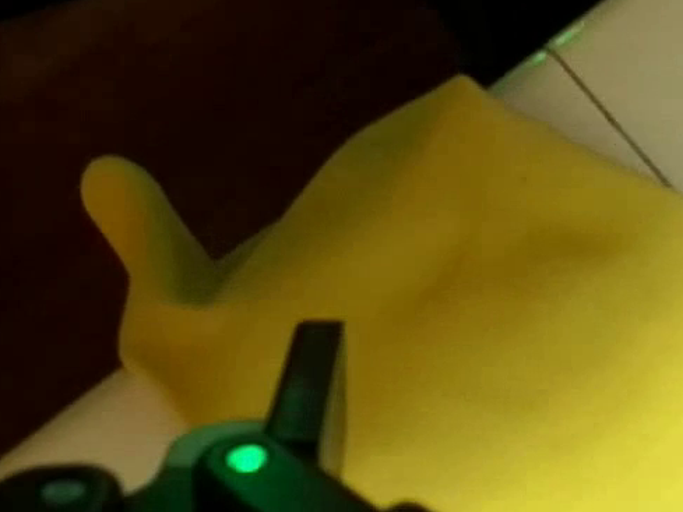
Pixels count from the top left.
1. How far off is the surface at (229, 381) from whoever took this picture in centimeters? No need to be exact.
21
2. For this image, determine the depth of the surface at (574, 409). [centimeters] No need to be exact.
21
3. What's the z-distance of the surface at (682, 59) from the camera in centimeters? No need to be exact.
21
4. Which one is closer up, the surface at (426, 256) or the surface at (175, 194)?
surface at (426, 256)
